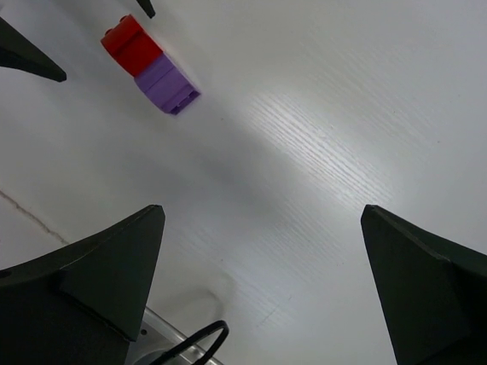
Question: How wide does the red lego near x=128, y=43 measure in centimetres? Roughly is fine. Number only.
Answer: 4

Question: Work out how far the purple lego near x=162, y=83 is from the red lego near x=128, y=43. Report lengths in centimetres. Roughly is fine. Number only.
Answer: 4

